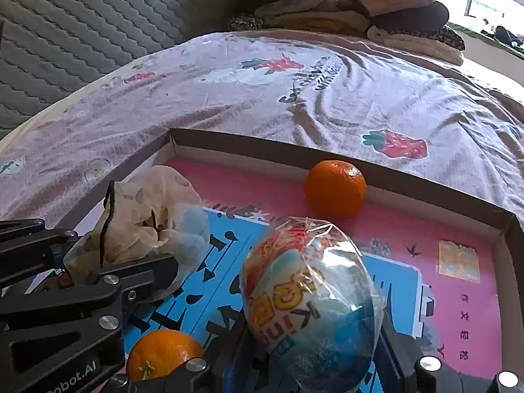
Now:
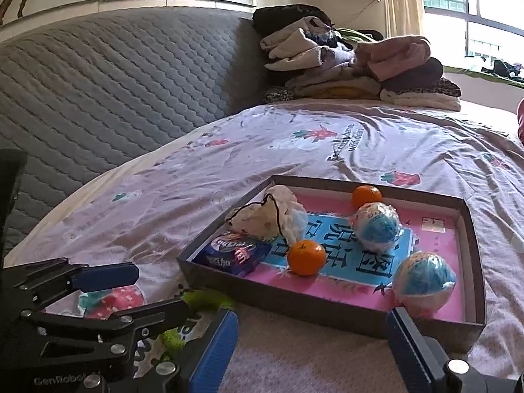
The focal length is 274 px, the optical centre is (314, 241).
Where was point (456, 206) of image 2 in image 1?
[499, 224]
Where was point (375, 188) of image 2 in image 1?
[354, 169]
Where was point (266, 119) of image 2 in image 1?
[215, 45]
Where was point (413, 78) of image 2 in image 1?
[411, 19]
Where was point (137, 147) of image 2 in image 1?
[58, 90]
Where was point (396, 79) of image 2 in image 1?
[389, 17]
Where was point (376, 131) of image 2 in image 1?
[360, 68]
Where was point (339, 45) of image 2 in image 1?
out of view
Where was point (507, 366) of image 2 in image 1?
out of view
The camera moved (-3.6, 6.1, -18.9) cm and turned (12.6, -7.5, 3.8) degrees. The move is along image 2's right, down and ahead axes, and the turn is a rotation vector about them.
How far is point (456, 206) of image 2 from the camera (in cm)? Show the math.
Match in image 1: (499, 224)
Lens distortion: too large to triangulate
Depth ≈ 34.4 cm
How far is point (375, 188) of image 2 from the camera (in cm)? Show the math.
Match in image 1: (354, 169)
Lens distortion: small
Without the rotation = (354, 169) rotated by (-12.6, 7.5, -3.8) degrees = (387, 226)
Parallax in y = 226 - 188 = 38 px
Pixels from centre = 226 - 241 = -15 px
Depth = (focal length * move down - pixels from centre * move ahead) / parallax = (274 * 6.1 - (-15) * (-18.9)) / 38 = (1671.4 - 283.5) / 38 = 1387.9 / 38 = 36.5 cm
